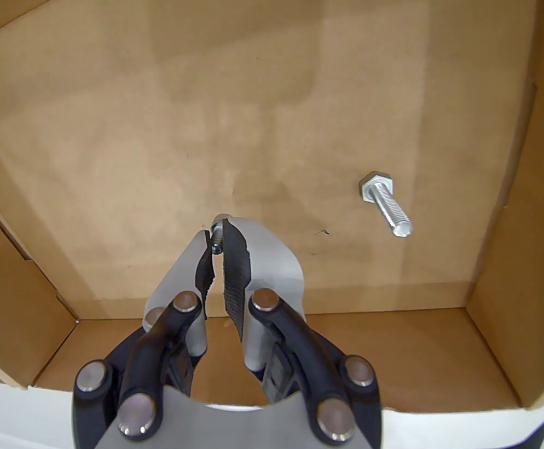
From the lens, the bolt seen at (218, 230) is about 13.0cm away.
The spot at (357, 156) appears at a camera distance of 12.6cm.
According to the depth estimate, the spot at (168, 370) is 6.7cm from the camera.
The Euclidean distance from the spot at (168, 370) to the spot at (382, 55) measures 13.1cm.
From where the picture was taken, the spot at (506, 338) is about 13.4cm away.
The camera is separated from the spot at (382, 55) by 10.4cm.
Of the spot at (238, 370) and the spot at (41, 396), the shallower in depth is the spot at (238, 370).
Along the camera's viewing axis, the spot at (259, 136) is 12.3cm out.
